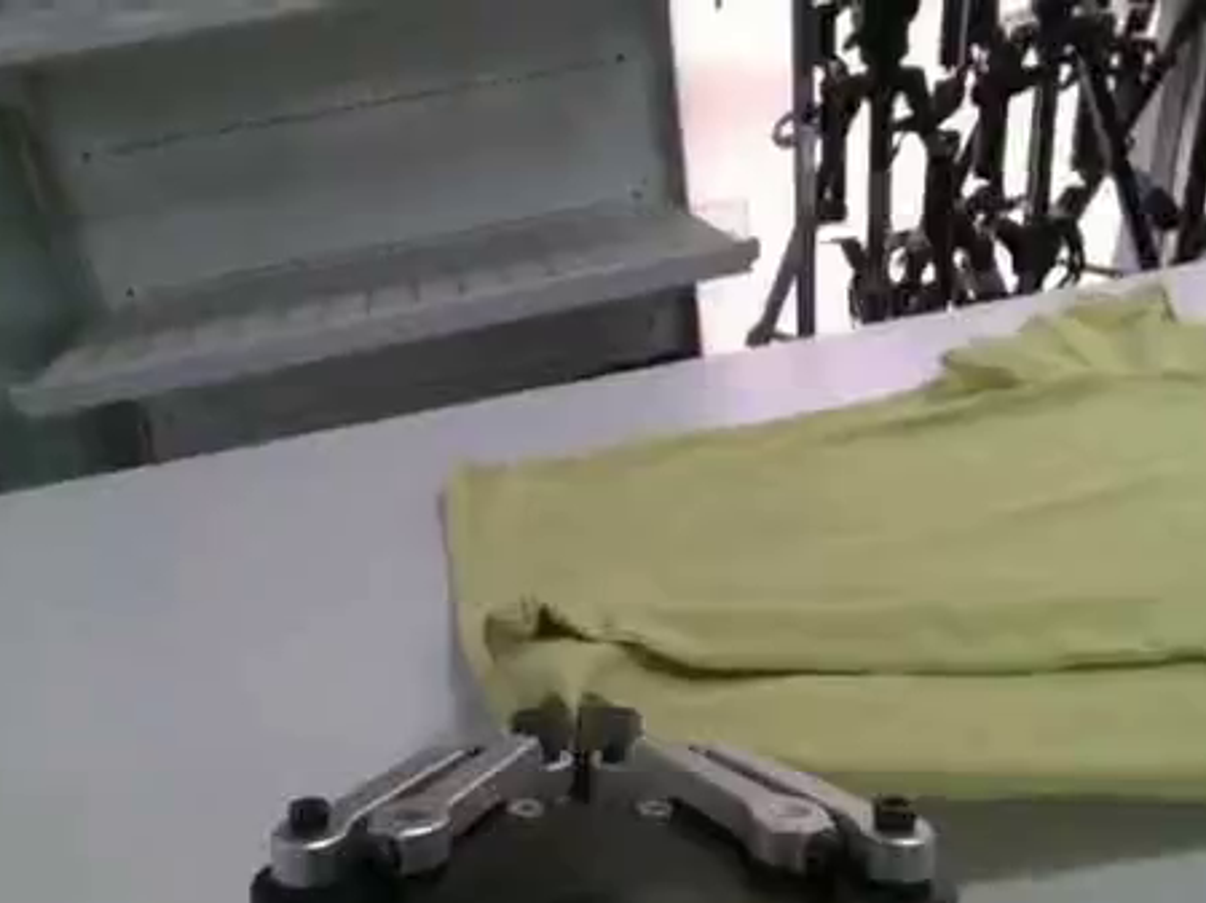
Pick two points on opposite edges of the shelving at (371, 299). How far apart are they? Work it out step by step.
Real span ≈ 87.2 cm
Endpoints: (48, 367), (718, 228)
Span in the image = √((718 − 48)² + (367 − 228)²) = 684 px
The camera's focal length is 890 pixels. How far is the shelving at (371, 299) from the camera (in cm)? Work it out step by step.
Depth = focal length × real span / span in the image = 890 × 87.2 / 684 = 113.5 cm
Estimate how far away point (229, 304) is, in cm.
121.4
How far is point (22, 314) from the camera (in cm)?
111.7
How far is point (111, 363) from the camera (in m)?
1.07
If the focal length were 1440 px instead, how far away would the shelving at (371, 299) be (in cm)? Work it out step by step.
Depth = focal length × real span / span in the image = 1440 × 87.2 / 684 = 183.6 cm
